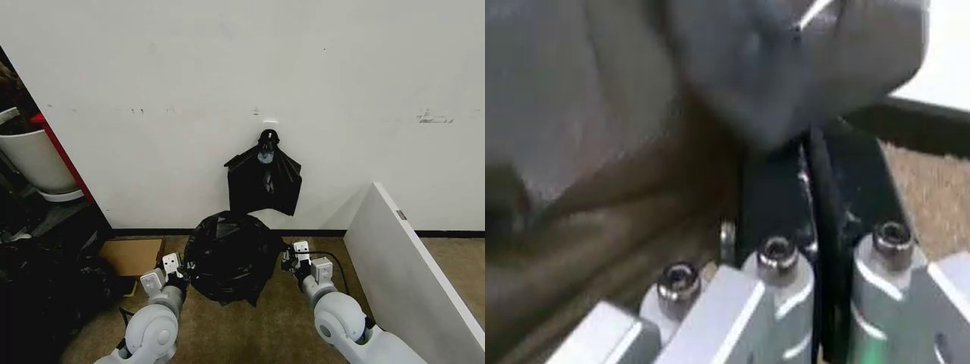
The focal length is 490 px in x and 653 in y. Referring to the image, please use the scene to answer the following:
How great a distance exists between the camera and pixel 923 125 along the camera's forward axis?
0.508 meters

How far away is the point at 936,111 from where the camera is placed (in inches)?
19.42

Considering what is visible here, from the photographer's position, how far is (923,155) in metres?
0.527

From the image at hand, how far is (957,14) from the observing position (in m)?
0.418
